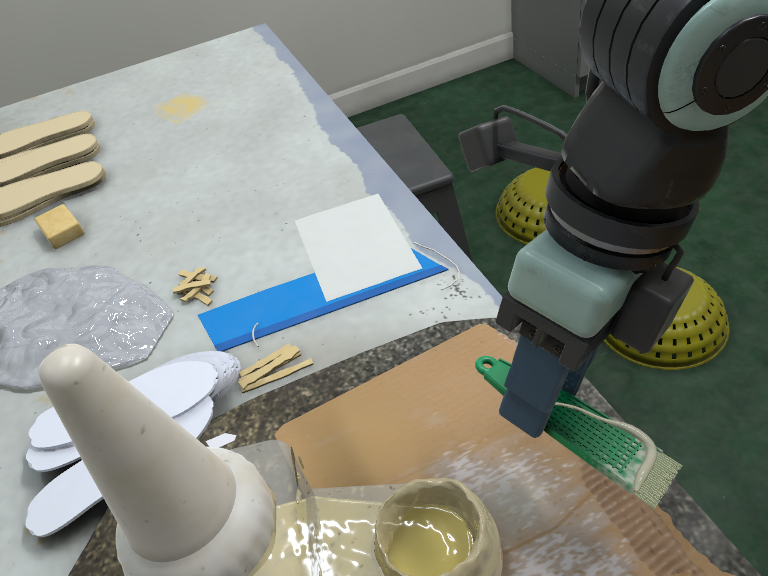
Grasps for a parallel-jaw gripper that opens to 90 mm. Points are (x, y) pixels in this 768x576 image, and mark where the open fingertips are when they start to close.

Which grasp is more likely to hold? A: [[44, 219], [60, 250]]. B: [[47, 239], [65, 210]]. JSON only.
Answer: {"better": "A", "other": "finger_hits_object"}

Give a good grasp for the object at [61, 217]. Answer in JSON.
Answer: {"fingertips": [[38, 242], [84, 218]]}

